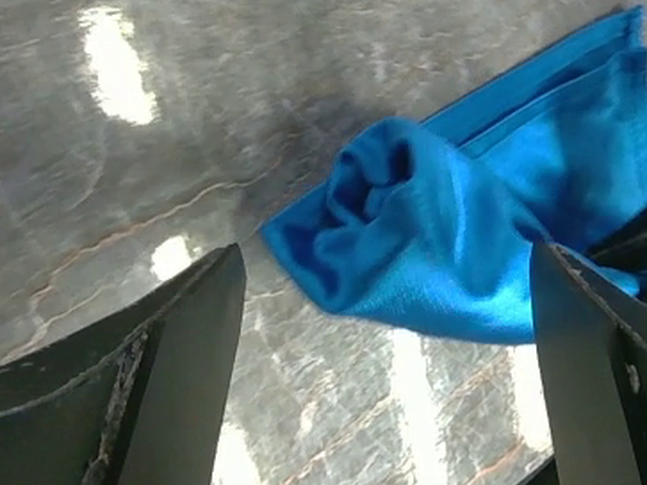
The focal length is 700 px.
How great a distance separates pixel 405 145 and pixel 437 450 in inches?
4.84

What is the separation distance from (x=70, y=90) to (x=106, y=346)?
0.07m

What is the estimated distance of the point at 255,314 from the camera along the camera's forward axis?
0.19 metres

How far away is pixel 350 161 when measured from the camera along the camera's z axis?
17.5 cm

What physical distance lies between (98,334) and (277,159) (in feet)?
0.28

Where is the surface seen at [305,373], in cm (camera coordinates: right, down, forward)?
(-0.5, 3.6, 20.2)

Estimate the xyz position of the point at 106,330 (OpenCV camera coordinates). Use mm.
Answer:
(-30, 12, 103)

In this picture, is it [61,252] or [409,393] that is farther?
[409,393]

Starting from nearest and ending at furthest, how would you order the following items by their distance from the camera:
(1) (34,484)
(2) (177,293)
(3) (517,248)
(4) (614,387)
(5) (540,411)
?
1. (1) (34,484)
2. (4) (614,387)
3. (2) (177,293)
4. (3) (517,248)
5. (5) (540,411)

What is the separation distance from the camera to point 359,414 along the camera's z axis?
0.22 metres

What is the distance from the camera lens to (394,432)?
0.753 ft

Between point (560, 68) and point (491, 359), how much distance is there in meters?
0.10

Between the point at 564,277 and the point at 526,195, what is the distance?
115mm

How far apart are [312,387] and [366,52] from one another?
0.10 meters

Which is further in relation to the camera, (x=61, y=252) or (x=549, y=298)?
(x=61, y=252)

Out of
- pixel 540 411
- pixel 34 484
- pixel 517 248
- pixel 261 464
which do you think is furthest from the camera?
pixel 540 411

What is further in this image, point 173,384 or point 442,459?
point 442,459

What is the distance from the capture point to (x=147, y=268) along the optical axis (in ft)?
0.55

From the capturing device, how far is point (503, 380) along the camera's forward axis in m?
0.26

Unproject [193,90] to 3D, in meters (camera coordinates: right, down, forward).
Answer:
(-0.029, -0.035, 0.160)

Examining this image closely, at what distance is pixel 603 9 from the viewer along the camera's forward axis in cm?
23.6

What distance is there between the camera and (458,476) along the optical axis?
0.839 feet

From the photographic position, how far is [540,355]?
139 millimetres
